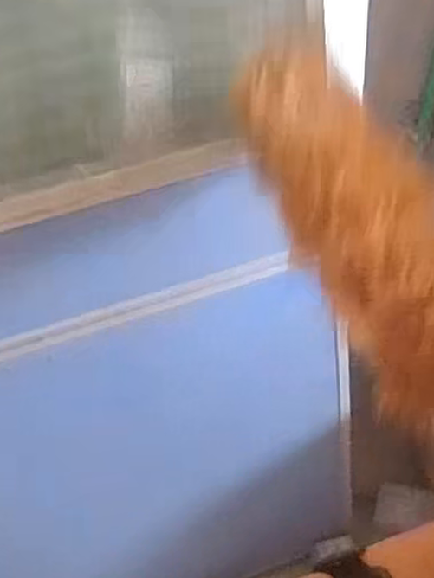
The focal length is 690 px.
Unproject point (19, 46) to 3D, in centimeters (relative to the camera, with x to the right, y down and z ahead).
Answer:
(-21.5, -25.9, 78.0)

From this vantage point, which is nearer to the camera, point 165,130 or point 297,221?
point 297,221

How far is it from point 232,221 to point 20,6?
36.0 centimetres

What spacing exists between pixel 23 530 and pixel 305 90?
94.9 cm

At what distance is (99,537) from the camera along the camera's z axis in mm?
1340

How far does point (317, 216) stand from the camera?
632mm

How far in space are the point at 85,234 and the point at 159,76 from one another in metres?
0.224

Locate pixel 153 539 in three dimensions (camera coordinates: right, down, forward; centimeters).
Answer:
(-13.4, 53.4, 139.9)

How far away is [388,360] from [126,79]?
0.455 m

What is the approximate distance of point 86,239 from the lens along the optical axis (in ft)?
2.990

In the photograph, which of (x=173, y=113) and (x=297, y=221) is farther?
(x=173, y=113)

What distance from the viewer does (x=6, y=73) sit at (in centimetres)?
79.0

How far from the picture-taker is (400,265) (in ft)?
1.872

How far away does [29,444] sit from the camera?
1239 mm

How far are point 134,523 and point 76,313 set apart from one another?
0.637m

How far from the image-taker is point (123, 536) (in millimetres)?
1367

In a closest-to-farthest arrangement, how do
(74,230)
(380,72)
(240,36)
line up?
(240,36), (74,230), (380,72)

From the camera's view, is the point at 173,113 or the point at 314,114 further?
the point at 173,113

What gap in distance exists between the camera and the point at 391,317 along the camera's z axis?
0.544 meters

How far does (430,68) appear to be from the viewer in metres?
1.226

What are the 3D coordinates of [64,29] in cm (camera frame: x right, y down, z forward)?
(-16.8, -27.9, 79.1)

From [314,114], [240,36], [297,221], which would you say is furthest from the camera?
[240,36]

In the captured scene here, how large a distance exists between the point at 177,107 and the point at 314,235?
11.02 inches
